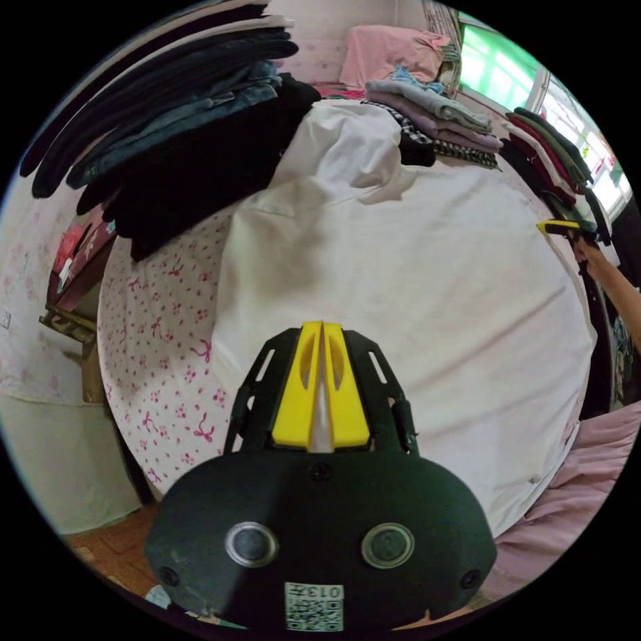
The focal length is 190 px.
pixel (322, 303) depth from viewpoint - 7.8 in
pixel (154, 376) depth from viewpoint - 7.2 in
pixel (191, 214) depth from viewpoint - 8.9 in
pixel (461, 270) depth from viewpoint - 8.0 in
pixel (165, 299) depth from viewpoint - 8.3 in
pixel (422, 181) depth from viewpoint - 10.2 in
